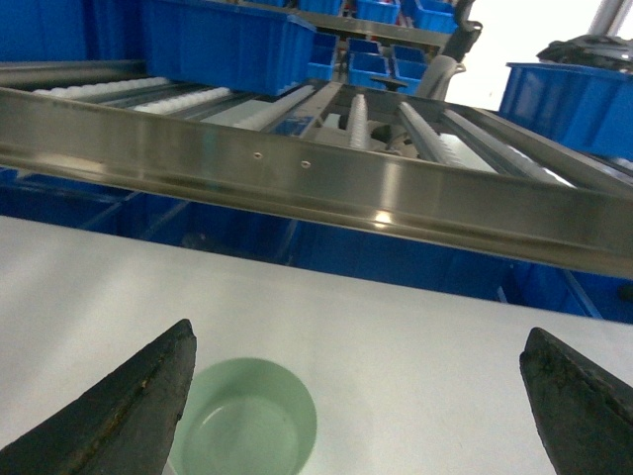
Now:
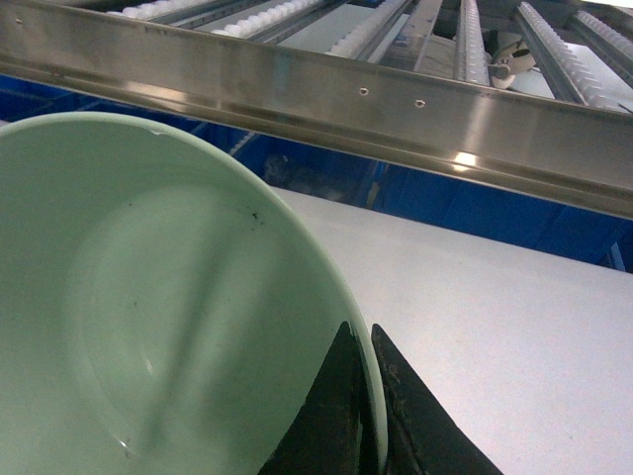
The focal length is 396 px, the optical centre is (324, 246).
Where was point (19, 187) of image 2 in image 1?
out of view
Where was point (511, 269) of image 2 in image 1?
[404, 307]
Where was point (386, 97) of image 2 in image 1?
[279, 160]
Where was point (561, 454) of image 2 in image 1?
[451, 461]
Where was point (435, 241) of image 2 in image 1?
[336, 288]
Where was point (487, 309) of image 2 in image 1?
[383, 342]
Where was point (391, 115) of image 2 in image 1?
[285, 175]
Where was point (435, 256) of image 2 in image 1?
[336, 300]
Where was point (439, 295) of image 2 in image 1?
[340, 333]
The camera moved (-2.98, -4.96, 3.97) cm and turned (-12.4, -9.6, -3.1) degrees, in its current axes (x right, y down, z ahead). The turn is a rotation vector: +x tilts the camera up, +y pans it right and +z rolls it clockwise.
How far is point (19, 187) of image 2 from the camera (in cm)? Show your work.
Same point in image 1: out of view, so can't triangulate
Depth by eye ≈ 9.9 cm
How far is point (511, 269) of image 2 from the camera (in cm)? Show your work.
Same point in image 1: (404, 307)
Lens distortion: small
Corrected for the turn = (404, 307) rotated by (12.4, 9.6, 3.1) degrees = (474, 228)
Disparity in y = 228 - 269 = -41 px
Pixels from centre = 228 - 246 = -18 px
Depth = (focal length * move down - pixels from centre * move ahead) / disparity = (396 * (-4.96) - (-18) * 3.97) / (-41) = (-1964.16 - (-71.46)) / (-41) = -1892.7 / (-41) = 46.2 cm
